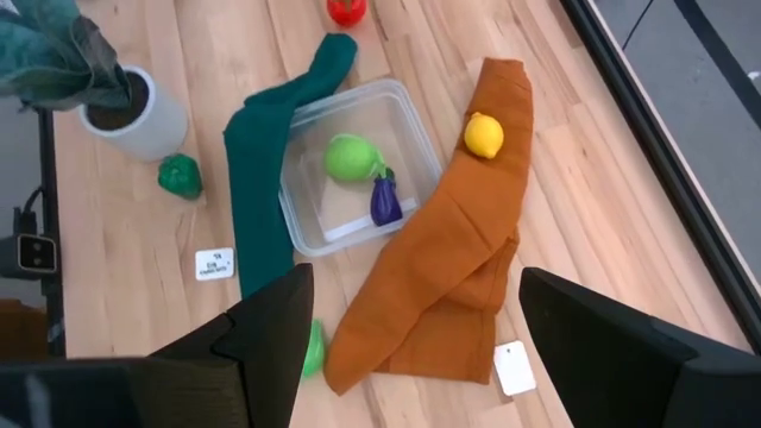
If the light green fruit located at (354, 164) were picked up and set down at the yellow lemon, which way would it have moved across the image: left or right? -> right
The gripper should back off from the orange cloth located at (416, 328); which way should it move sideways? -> left
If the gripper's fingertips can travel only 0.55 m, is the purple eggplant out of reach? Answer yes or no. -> No
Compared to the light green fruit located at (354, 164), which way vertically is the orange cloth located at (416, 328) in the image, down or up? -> down
